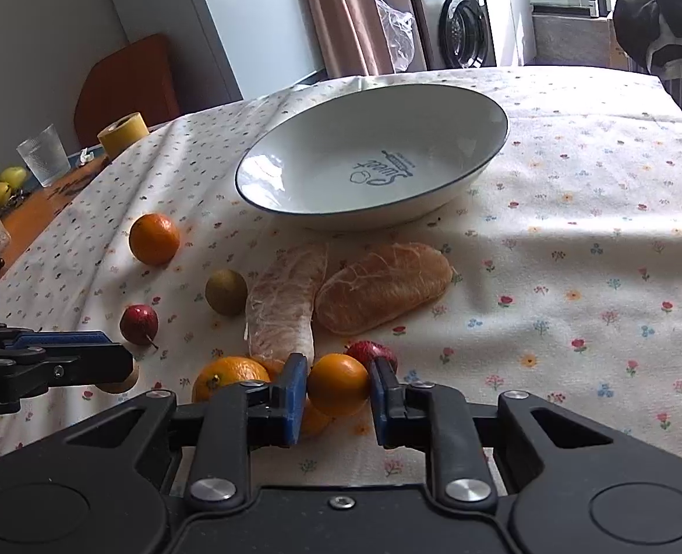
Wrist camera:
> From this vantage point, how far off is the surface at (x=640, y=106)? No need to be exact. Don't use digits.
Thirty-two centimetres.
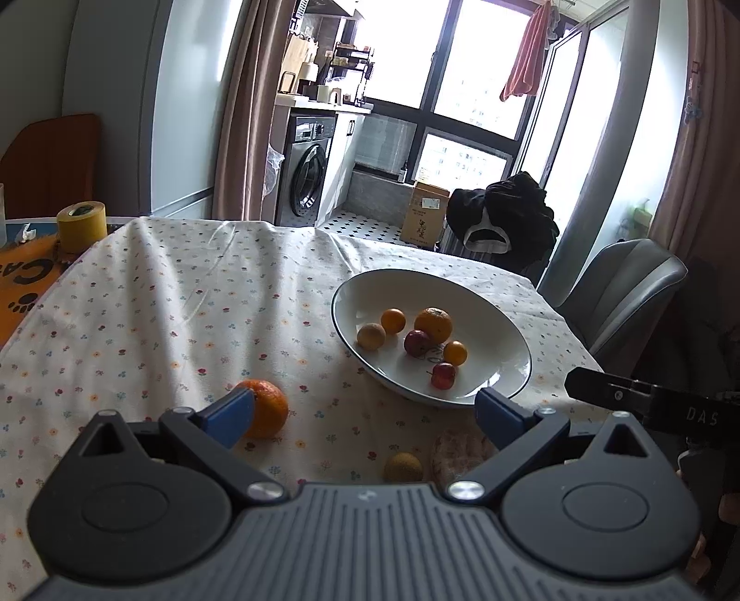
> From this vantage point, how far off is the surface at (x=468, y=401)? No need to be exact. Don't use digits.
Twenty-six centimetres.
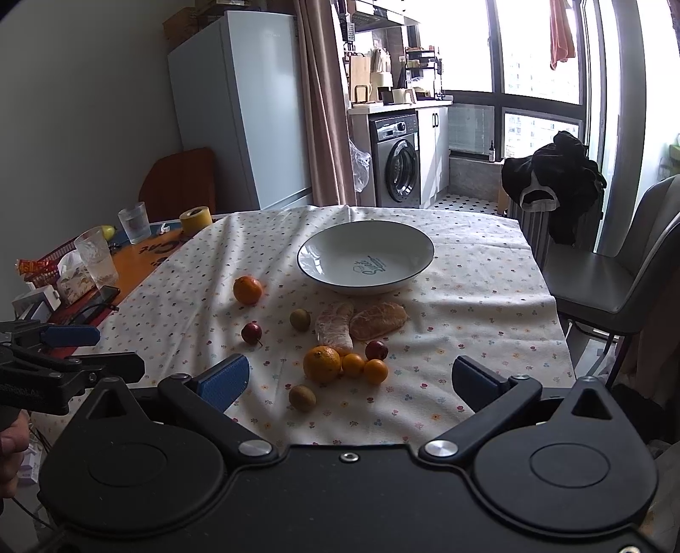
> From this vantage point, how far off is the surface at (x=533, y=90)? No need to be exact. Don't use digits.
Two hundred one centimetres.
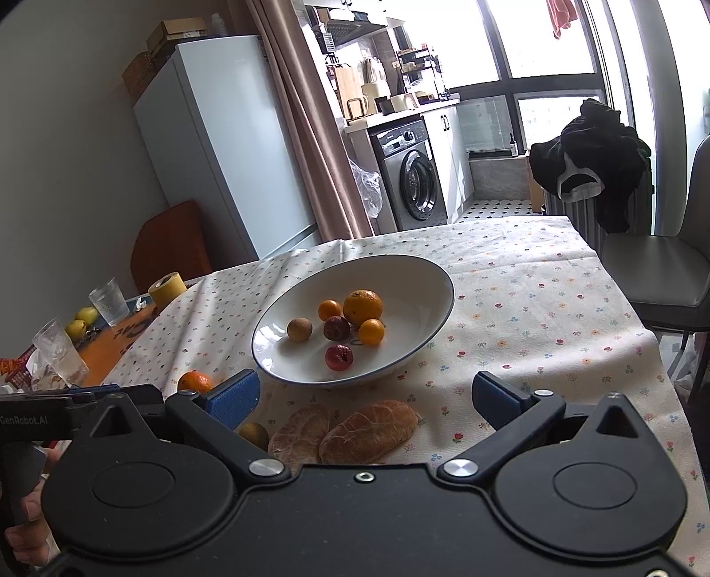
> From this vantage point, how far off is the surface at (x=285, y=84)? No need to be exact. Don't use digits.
One hundred ten centimetres.
